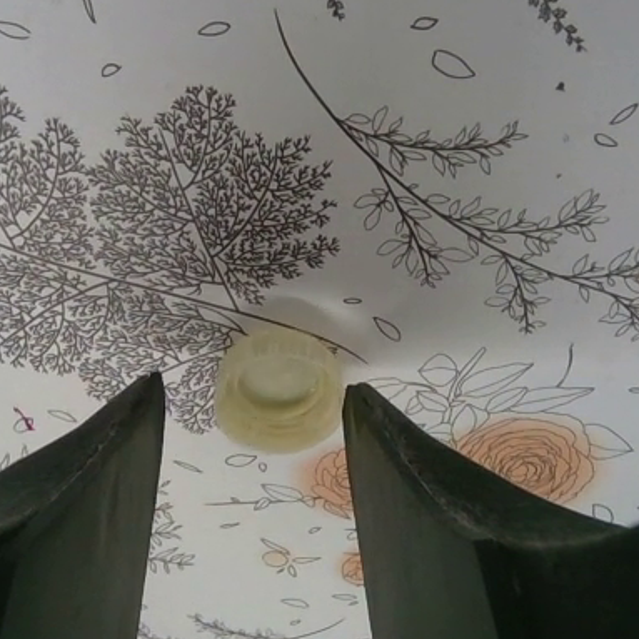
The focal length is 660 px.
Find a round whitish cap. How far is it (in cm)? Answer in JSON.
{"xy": [281, 377], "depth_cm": 15.6}
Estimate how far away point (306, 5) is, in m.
0.116
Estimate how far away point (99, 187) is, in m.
0.138
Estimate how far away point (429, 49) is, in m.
0.118
